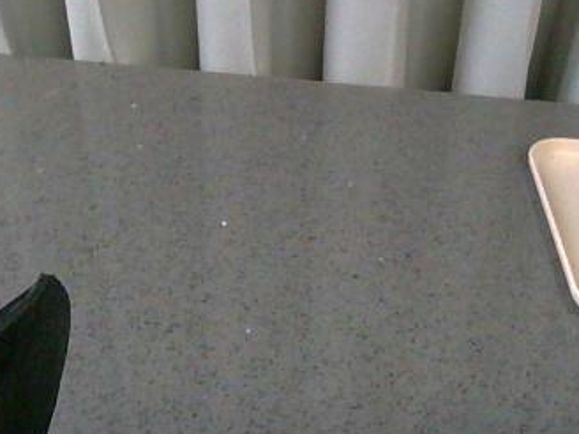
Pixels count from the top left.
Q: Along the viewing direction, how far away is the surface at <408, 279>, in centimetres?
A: Its depth is about 46.4 cm.
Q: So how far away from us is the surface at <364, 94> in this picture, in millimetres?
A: It's 680 mm away.
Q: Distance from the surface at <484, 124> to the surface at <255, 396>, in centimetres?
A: That's roughly 36.7 cm.
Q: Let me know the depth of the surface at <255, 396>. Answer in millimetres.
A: It's 384 mm away.
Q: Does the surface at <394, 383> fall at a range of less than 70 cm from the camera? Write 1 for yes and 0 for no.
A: 1
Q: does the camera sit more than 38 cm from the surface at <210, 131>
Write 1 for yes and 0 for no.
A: 1
